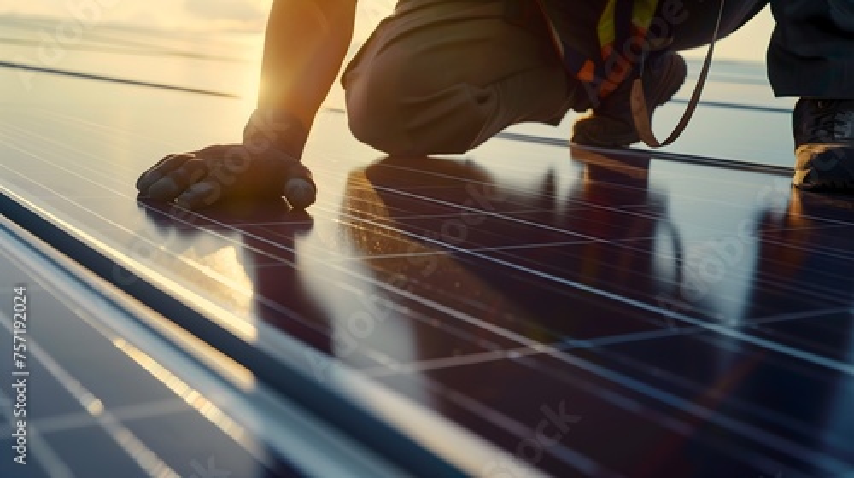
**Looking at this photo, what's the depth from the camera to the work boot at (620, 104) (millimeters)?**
2184 mm

